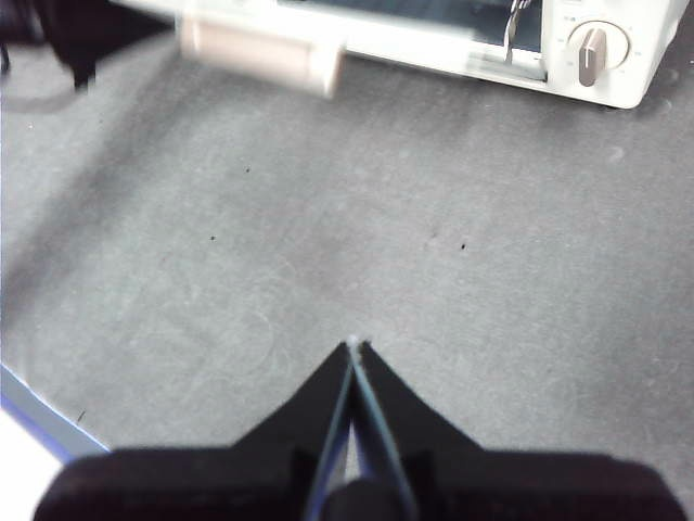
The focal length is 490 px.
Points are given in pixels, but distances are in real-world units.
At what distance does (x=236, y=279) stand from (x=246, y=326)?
0.044 meters

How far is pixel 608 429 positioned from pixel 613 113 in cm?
23.4

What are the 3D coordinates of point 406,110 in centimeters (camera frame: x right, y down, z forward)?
(4.5, -13.3, 43.7)

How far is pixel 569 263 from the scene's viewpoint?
0.338 m

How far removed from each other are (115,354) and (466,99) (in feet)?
1.209

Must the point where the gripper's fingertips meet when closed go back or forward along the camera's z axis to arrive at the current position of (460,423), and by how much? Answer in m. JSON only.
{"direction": "forward", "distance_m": 0.180}

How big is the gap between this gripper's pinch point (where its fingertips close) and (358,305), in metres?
0.236

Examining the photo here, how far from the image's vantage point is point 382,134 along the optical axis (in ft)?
1.421

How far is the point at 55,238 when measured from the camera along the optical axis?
1.615 ft

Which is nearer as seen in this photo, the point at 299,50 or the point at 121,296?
the point at 299,50

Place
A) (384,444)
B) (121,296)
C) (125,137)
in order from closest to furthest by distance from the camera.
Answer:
(384,444), (121,296), (125,137)

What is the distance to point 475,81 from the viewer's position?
42.8cm

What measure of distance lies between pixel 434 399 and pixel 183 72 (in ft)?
1.470

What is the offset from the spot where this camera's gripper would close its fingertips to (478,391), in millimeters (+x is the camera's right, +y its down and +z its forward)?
(80, 60, 186)

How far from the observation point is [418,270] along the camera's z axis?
0.368 m

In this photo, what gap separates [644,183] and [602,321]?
10.8 centimetres

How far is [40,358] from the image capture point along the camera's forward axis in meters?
0.433

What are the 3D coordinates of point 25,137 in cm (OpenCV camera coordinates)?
(-39.0, -14.4, 57.9)

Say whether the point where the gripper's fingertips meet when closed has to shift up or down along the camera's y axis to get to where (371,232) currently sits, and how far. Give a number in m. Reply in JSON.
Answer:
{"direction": "up", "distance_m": 0.047}

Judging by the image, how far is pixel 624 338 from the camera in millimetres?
309

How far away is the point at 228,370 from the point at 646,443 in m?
0.282

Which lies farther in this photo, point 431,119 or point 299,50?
point 431,119

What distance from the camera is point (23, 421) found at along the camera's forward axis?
16.12 inches

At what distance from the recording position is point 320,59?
33.4 cm

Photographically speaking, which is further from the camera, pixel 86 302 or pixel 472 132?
pixel 86 302

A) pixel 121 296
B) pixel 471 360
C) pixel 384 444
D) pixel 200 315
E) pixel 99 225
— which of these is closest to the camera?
pixel 384 444

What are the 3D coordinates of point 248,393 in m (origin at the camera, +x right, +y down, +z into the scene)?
(-0.079, 0.100, 0.364)
